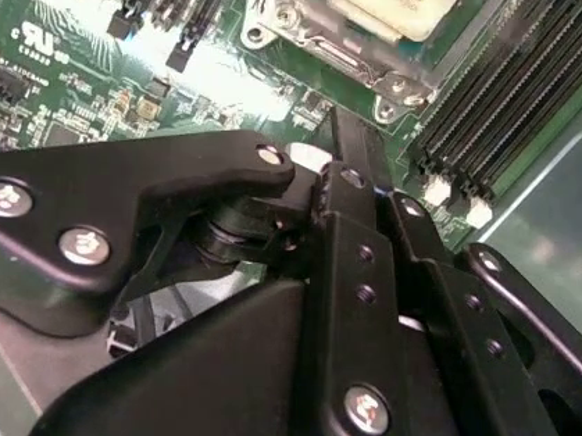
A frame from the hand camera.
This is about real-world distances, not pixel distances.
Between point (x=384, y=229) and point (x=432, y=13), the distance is 9.2 centimeters.
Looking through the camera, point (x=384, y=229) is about 12.3 centimeters away.
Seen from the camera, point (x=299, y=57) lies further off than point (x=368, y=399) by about 12.6 centimeters.
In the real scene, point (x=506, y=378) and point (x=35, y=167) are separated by 7.5 centimeters, point to point.
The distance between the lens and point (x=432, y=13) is 17.6 centimeters.
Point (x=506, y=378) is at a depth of 8.2 centimeters.
